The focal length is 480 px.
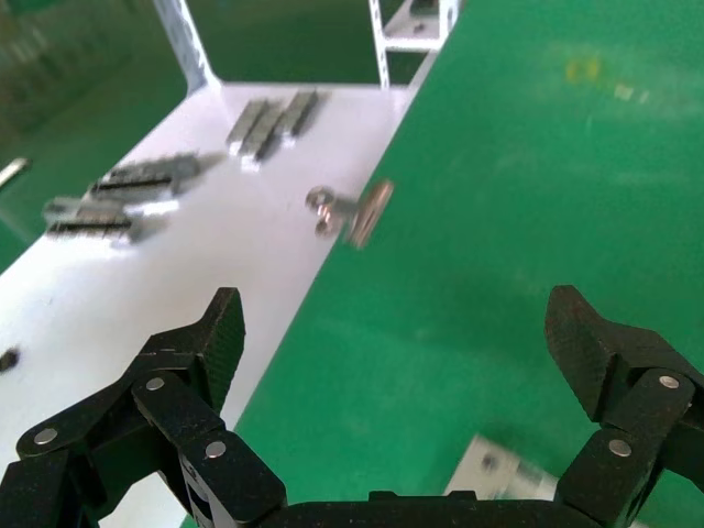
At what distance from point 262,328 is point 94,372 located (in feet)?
0.51

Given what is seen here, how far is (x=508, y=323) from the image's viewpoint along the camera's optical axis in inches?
11.11

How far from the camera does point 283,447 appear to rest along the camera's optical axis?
0.26 meters

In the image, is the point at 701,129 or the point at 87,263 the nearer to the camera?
the point at 701,129

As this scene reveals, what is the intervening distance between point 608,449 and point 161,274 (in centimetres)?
47.8

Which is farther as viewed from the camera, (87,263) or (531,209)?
(87,263)

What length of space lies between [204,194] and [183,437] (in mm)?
516

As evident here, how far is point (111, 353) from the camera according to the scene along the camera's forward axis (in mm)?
438

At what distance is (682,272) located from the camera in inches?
11.22

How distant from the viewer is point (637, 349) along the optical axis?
0.386ft

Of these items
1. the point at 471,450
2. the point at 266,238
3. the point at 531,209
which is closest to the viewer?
the point at 471,450

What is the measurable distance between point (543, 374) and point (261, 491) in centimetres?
21.7

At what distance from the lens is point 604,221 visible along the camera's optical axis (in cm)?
32.1

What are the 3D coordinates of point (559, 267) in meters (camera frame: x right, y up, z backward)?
(0.133, -0.003, -0.303)

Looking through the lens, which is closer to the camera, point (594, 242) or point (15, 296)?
point (594, 242)

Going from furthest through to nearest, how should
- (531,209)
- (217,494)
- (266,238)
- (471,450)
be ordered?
(266,238) > (531,209) > (471,450) > (217,494)

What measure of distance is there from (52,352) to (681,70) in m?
0.63

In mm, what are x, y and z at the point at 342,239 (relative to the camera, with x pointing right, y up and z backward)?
(-7, 18, -350)

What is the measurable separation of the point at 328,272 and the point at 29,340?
0.34m

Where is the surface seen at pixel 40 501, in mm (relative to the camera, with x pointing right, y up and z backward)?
(-51, -39, -78)

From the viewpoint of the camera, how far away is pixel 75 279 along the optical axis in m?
0.51

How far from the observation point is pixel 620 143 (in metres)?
0.37

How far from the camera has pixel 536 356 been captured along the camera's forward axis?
0.27 metres
